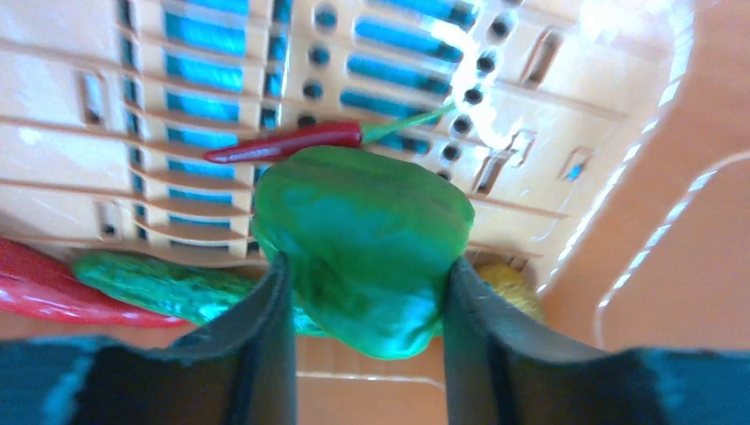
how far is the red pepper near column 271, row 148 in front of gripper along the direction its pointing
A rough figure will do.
6 cm
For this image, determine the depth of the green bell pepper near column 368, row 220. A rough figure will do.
13 cm
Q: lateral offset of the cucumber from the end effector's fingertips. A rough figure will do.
left by 10 cm
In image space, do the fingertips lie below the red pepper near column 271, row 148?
yes
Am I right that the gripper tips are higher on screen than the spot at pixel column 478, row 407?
yes
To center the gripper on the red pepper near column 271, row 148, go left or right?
left
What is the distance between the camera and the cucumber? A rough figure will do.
20 cm
